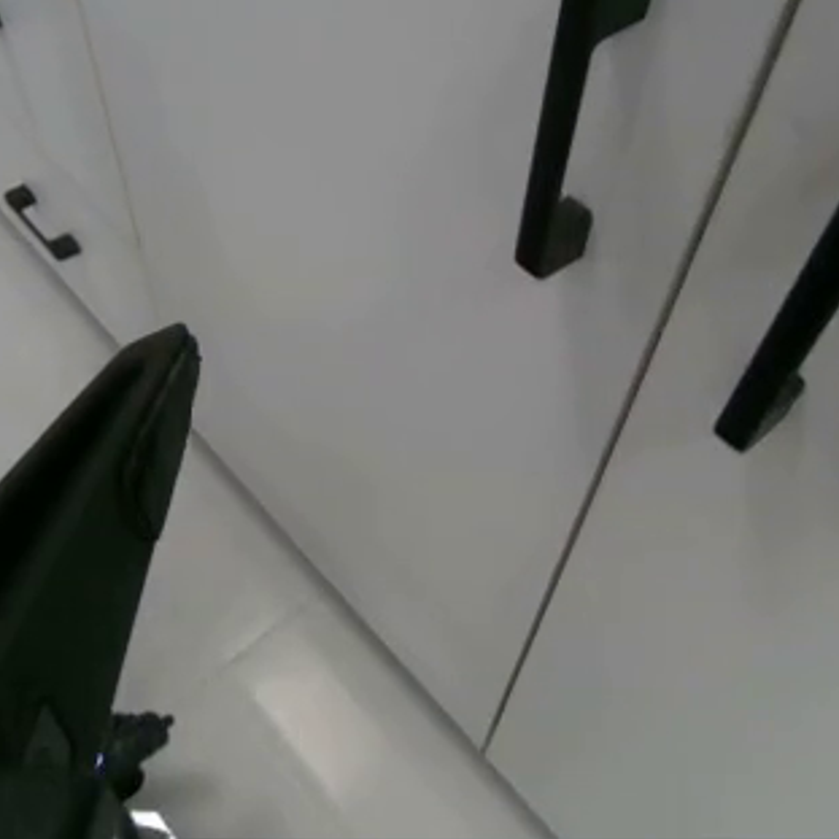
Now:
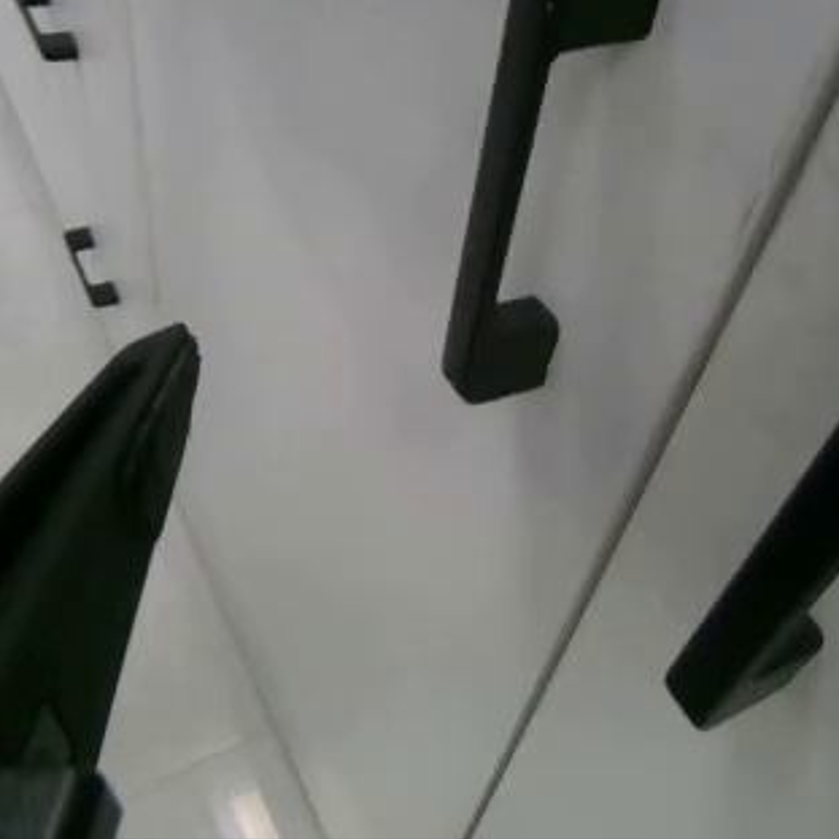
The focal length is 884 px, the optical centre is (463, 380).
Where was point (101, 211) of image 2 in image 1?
[46, 168]
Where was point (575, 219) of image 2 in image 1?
[598, 142]
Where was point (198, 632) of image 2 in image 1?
[225, 533]
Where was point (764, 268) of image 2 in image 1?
[739, 162]
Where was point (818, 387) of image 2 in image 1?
[780, 229]
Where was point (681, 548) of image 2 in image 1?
[699, 346]
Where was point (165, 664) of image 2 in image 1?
[205, 566]
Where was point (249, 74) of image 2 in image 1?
[249, 39]
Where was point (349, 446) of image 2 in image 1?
[394, 333]
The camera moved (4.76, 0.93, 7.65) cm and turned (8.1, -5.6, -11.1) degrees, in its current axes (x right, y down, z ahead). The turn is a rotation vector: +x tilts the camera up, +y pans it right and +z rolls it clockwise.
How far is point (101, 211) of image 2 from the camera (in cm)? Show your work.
Match in image 1: (46, 168)
Lens distortion: small
Without the rotation = (46, 168) rotated by (-8.1, 5.6, 11.1) degrees = (190, 239)
Disparity in x = 190 − 101 = 89 px
Pixels from centre = 190 − 463 = -273 px
Depth = (focal length × move right − pixels from centre × move ahead) ÷ disparity = (884 × 4.76 − (-273) × 7.65) ÷ 89 = (4207.84 − (-2088.45)) ÷ 89 = 6296.29 ÷ 89 = 70.7 cm
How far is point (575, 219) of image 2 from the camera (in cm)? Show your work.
Match in image 1: (598, 142)
Lens distortion: small
Without the rotation = (598, 142) rotated by (-8.1, 5.6, 11.1) degrees = (715, 306)
Disparity in x = 715 − 575 = 140 px
Pixels from centre = 715 − 463 = 252 px
Depth = (focal length × move right − pixels from centre × move ahead) ÷ disparity = (884 × 4.76 − 252 × 7.65) ÷ 140 = (4207.84 − 1927.8) ÷ 140 = 2280.04 ÷ 140 = 16.3 cm
